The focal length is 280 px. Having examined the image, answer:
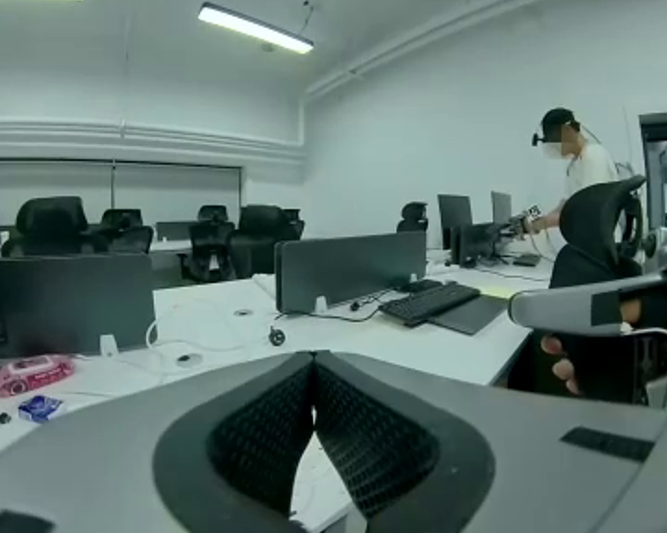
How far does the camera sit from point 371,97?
9.739 ft

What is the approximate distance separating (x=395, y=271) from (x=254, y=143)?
114.64 inches

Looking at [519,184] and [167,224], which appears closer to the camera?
[519,184]

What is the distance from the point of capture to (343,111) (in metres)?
3.311

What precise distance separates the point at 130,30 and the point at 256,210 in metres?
2.834

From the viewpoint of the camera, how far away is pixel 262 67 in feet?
10.287

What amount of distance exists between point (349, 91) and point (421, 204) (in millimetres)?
1987

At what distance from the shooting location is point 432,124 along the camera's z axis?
2514mm

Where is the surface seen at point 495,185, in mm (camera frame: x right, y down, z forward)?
(1415, -650, 2202)

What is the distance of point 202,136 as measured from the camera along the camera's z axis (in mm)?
2818

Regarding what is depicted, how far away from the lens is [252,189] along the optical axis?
3813 millimetres

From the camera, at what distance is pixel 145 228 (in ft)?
6.542

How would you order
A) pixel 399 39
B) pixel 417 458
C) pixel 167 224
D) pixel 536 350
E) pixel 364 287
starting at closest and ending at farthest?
pixel 417 458, pixel 536 350, pixel 364 287, pixel 399 39, pixel 167 224

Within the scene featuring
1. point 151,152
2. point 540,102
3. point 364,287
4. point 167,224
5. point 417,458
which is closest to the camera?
point 417,458

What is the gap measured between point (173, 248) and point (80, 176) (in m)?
1.534

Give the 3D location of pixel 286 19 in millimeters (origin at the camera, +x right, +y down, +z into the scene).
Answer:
(-485, -2750, 2358)

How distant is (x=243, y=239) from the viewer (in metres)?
1.701

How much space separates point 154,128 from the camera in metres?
2.431

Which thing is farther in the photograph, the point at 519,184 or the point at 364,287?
the point at 519,184

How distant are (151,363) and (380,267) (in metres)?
0.869

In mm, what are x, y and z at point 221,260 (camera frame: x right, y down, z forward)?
(-1219, -48, 2925)

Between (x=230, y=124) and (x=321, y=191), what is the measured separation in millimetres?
1532

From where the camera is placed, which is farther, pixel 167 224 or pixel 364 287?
pixel 167 224
